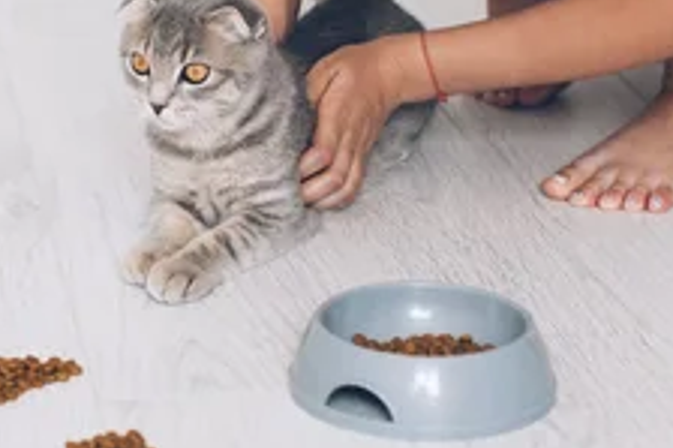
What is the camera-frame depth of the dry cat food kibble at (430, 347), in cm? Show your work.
Edge pixels: (355, 345), (493, 346)
Actual size across the line of sight ≈ 9.9 cm
Apparent size = √((493 - 355)² + (346 - 345)²) = 138 px
Focal length ≈ 2150 px
Distance from the camera = focal length × actual size / apparent size = 2150 × 9.9 / 138 = 154.2 cm
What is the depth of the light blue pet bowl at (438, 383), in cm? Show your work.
Edge pixels: (289, 367), (553, 369)
Actual size across the line of sight ≈ 17.9 cm
Apparent size = √((553 - 289)² + (369 - 367)²) = 264 px
Distance from the camera = focal length × actual size / apparent size = 2150 × 17.9 / 264 = 145.8 cm
